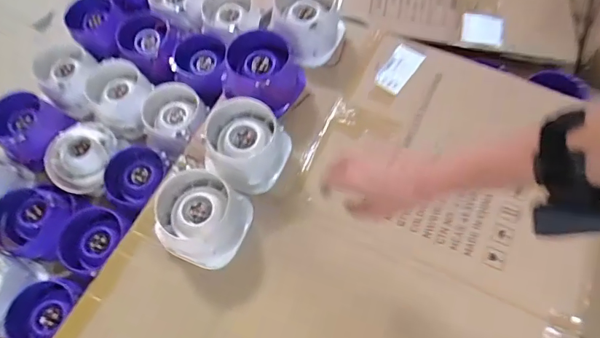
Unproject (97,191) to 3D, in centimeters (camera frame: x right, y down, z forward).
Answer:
(-40.4, 4.6, 87.3)

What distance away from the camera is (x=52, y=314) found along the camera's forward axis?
72.4 cm

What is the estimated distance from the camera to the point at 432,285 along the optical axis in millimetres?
670

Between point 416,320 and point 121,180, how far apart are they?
57.4cm

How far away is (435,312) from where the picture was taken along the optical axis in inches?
26.65

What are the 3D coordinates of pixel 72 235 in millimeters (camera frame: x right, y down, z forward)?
(-395, 116, 758)

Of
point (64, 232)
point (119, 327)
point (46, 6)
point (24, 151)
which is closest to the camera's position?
point (119, 327)

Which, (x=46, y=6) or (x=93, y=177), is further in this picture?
(x=46, y=6)

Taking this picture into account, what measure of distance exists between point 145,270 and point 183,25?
548 mm

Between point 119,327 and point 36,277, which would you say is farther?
point 36,277

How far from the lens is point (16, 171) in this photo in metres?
0.843

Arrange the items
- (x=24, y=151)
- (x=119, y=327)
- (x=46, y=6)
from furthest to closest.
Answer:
(x=46, y=6) > (x=24, y=151) > (x=119, y=327)

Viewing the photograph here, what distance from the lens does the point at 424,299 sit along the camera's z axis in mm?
673

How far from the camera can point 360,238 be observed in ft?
2.260

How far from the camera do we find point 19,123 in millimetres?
851

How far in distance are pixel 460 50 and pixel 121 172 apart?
77.6 centimetres

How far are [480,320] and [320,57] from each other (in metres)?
0.534

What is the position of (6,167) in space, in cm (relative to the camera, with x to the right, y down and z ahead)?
(-56.1, -0.2, 83.5)

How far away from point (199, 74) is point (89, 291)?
45.8 cm

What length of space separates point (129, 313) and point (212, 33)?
592mm

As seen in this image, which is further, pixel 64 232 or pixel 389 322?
pixel 64 232

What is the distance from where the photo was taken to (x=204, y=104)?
2.882 ft

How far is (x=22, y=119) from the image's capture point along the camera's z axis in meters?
0.855
